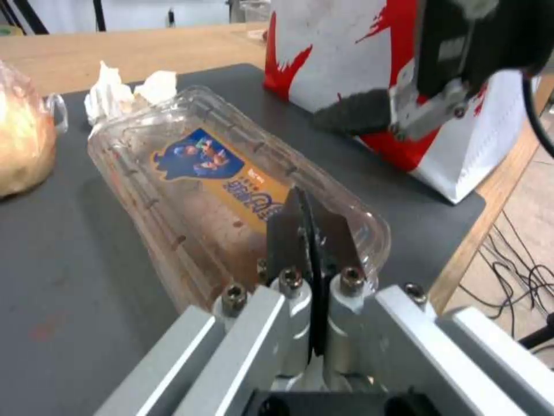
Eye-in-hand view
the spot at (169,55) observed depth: 47.7cm.
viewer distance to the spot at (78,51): 44.5cm.
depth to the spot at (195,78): 40.7cm.
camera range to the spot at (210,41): 56.7cm.
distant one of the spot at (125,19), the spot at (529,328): The spot at (125,19).
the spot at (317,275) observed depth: 10.4cm.
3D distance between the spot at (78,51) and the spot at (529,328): 156.7cm.
